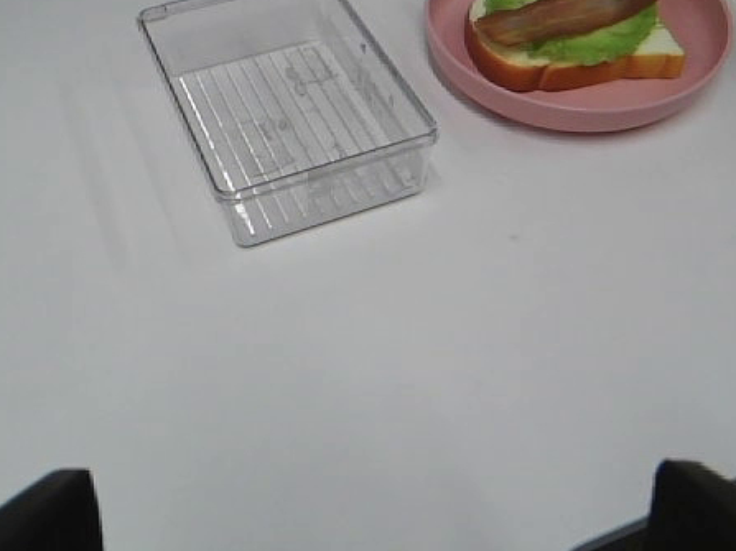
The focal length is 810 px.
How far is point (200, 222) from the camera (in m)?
0.487
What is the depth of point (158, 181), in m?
0.509
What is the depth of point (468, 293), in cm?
45.3
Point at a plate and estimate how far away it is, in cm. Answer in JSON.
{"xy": [692, 7], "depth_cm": 58.1}
